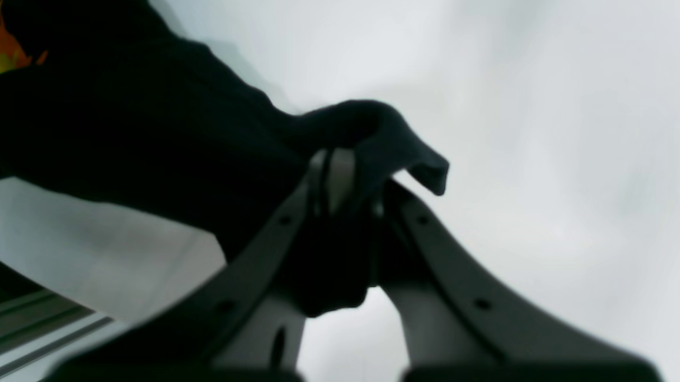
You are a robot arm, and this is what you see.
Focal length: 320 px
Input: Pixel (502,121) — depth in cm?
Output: 22.4 cm
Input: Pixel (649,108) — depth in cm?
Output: 21.1 cm
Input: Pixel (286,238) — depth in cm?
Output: 8.1 cm
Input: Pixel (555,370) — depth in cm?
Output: 3.7 cm
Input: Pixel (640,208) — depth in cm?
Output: 21.9 cm
